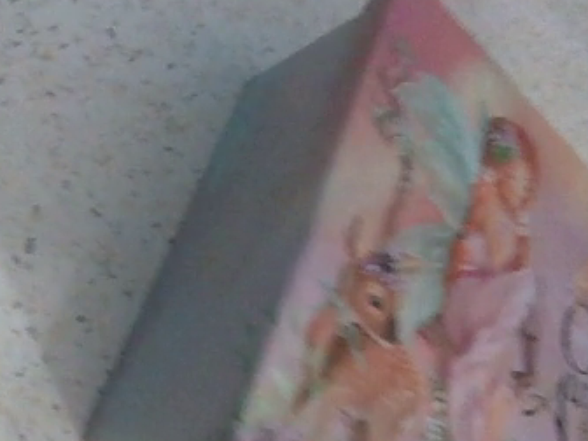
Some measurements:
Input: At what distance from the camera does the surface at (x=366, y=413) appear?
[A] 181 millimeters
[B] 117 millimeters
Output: A
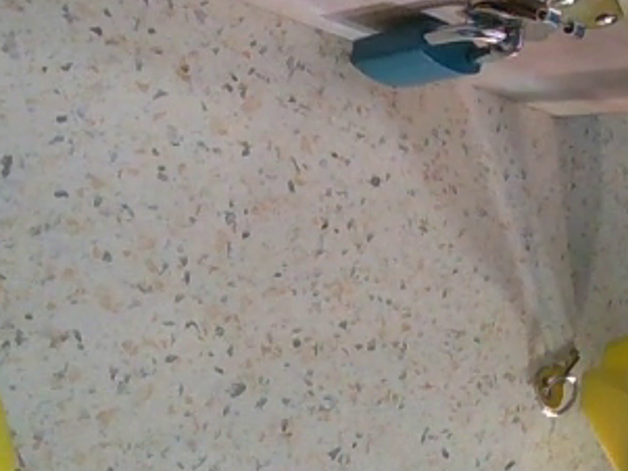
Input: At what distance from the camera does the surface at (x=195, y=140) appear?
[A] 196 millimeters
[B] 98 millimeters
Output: A
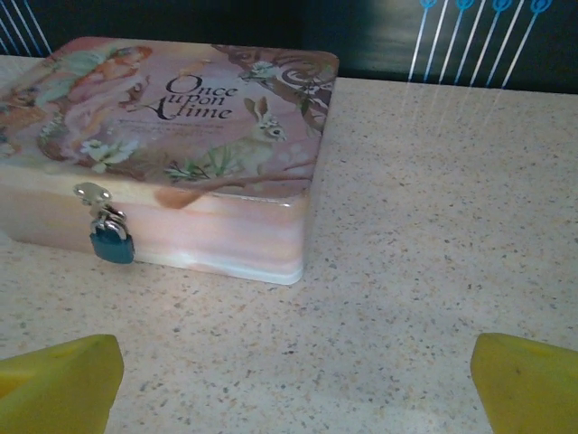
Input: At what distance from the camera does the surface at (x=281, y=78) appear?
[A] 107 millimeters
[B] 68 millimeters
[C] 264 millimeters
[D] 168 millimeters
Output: C
